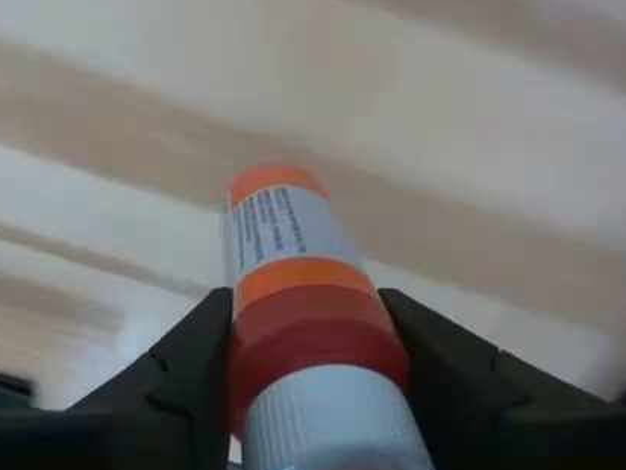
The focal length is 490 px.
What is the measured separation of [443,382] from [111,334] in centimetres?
19.7

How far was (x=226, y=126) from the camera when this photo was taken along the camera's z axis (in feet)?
0.605

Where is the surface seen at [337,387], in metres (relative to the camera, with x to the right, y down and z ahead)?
(0.003, 0.022, 0.072)

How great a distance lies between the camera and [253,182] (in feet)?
0.436

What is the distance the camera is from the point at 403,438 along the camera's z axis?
0.225 feet

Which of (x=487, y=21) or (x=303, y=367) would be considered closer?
(x=303, y=367)

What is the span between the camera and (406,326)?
0.287ft

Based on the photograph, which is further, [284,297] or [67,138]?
[67,138]

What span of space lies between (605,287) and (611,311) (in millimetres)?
14

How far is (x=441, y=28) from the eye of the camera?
17.2cm

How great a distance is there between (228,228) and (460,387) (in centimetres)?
7.4

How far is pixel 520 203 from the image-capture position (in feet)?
0.676

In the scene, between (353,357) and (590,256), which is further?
(590,256)

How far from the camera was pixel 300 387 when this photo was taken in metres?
0.073

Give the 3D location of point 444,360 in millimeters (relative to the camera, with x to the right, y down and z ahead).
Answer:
(19, 18, 75)

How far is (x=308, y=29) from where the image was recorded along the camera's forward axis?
6.67 inches

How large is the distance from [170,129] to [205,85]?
22 millimetres

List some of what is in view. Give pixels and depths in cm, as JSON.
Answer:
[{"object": "orange bottle", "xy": [296, 303], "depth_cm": 8.3}]
